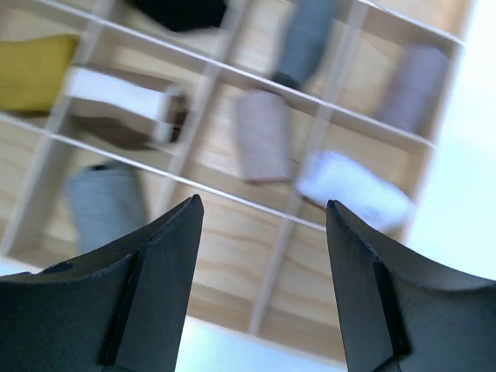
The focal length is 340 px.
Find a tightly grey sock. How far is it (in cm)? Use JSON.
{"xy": [306, 36], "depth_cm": 31.6}
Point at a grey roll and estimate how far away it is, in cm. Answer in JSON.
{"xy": [103, 193], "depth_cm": 29.0}
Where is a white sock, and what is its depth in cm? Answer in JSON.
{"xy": [335, 176], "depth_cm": 29.5}
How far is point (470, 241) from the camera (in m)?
0.372
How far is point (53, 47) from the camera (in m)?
0.296
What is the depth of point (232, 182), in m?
0.345
